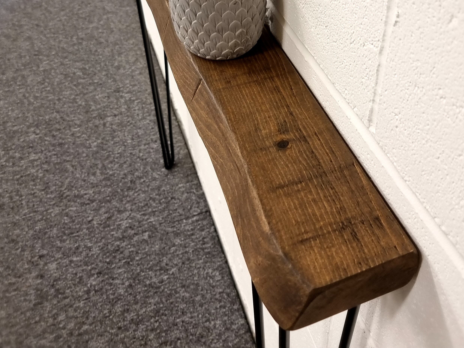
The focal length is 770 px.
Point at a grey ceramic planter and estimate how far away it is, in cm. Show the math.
Location: (218, 13)
Edge pixels: (171, 14), (265, 11)
Span in pixels = √((265 - 171)² + (14 - 11)²) = 94 px
Real span ≈ 11.4 cm
Distance = focal length · real span / span in pixels = 770 · 11.4 / 94 = 93.4 cm
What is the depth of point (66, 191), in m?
1.642
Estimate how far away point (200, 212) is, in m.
1.615
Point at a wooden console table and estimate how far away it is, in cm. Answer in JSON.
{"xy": [278, 164], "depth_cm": 86.6}
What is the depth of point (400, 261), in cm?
79.6
